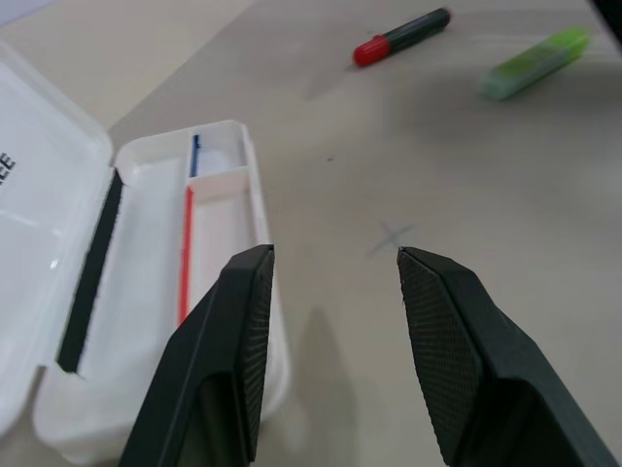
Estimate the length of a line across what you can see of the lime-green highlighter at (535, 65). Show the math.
Physical span ≈ 2.4 cm
Edges: (527, 50), (542, 77)
Span in pixels = √((542 - 527)² + (77 - 50)²) = 31 px
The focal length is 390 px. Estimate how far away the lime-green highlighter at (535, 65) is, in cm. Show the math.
Depth = focal length × physical span / span in pixels = 390 × 2.4 / 31 = 30.2 cm
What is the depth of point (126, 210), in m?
0.240
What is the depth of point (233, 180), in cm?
22.7
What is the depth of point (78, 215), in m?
0.196
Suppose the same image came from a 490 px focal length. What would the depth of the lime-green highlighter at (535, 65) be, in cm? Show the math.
Depth = focal length × physical span / span in pixels = 490 × 2.4 / 31 = 37.9 cm
